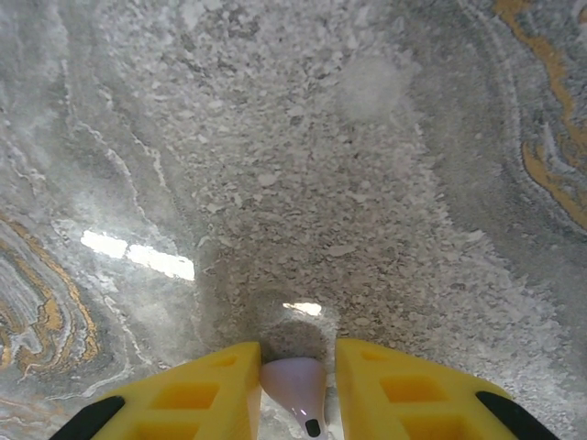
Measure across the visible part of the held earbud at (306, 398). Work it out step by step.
Real size ≈ 1.3 cm
Edge pixels: (273, 399), (325, 398)
Size in pixels = √((325 - 273)² + (399 - 398)²) = 52 px
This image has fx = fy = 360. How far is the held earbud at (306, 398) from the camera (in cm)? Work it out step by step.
Distance from the camera = focal length × real size / size in pixels = 360 × 1.3 / 52 = 9.0 cm
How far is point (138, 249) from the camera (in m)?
0.084
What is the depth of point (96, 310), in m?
0.091
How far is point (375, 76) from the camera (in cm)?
6.7
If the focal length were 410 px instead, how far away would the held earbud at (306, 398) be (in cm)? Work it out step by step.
Distance from the camera = focal length × real size / size in pixels = 410 × 1.3 / 52 = 10.2 cm
